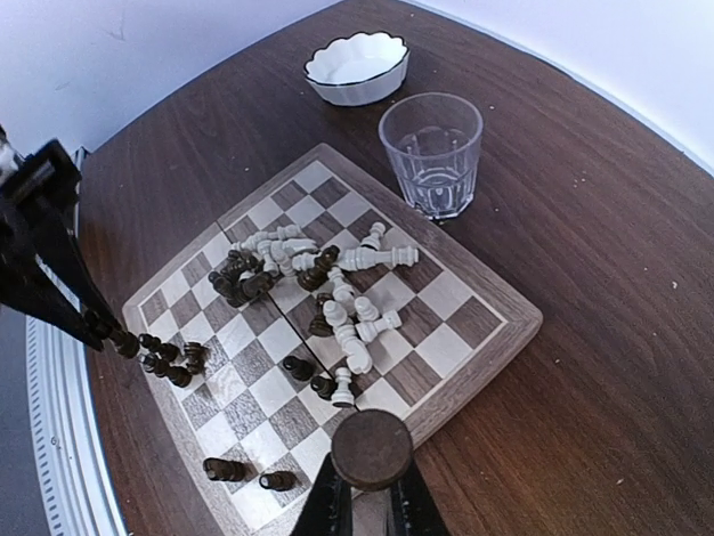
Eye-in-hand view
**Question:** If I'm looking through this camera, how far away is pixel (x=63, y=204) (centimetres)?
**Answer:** That's 18 cm.

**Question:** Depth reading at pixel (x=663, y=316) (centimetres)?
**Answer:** Approximately 25 cm.

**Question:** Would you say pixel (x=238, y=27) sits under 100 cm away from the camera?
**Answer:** Yep.

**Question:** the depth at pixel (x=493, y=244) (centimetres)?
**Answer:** Estimated at 32 cm.

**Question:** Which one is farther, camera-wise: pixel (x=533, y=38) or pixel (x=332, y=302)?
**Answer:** Pixel (x=533, y=38) is the more distant one.

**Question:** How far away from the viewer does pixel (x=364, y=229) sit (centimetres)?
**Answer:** 33 cm from the camera.

